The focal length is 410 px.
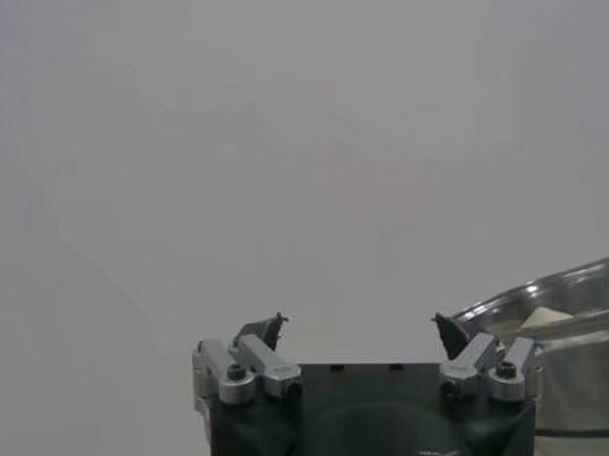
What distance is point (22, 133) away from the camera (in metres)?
0.612

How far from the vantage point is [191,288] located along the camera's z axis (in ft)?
1.991

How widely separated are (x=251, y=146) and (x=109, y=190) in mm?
214

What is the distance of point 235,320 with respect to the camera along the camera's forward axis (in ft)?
1.995

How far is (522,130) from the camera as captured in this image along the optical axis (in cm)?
74.3

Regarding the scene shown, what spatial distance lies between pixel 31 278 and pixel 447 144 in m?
0.672

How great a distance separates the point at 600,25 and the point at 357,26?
0.554 meters

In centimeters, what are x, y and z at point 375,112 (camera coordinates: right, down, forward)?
(12.1, -19.8, 69.5)

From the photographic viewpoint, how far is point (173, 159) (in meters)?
0.632

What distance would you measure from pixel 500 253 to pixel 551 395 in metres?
0.479

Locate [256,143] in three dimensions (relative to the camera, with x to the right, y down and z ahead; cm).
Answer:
(-7.5, -13.3, 65.3)

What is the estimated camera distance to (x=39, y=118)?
2.027ft

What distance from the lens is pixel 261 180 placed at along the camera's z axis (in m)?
0.645

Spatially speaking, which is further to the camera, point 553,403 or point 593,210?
point 593,210

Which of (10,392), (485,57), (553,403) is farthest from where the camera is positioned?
(485,57)

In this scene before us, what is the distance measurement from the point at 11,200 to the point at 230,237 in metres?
0.300

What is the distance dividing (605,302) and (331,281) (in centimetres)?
36.2

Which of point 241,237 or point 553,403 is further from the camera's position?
point 241,237

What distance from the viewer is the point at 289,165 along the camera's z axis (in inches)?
25.82

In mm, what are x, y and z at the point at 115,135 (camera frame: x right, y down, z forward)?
(-277, -136, 626)

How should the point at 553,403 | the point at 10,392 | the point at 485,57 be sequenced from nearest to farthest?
1. the point at 553,403
2. the point at 10,392
3. the point at 485,57

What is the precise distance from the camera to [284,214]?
642mm
